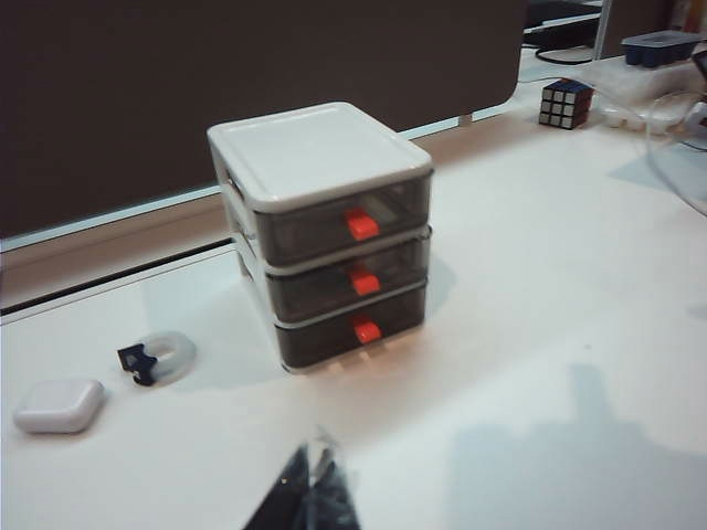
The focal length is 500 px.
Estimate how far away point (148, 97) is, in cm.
58.0
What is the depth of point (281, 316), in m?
0.37
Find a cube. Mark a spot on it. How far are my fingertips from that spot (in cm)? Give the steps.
Where the fingertips would meet: pixel (313, 467), depth ≈ 9.5 cm
Cube: pixel (563, 102), depth ≈ 80.5 cm
Ahead = object depth − fingertip depth = 80.5 − 9.5 = 71.0 cm
Right of the fingertips ≈ 33.0 cm
Down from the fingertips ≈ -30.0 cm
Total distance = √(ahead² + right² + down²) = √(71.0² + 33.0² + (-30.0)²) = 83.8 cm
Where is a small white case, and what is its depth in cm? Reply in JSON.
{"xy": [61, 405], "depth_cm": 36.2}
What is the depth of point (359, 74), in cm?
69.1
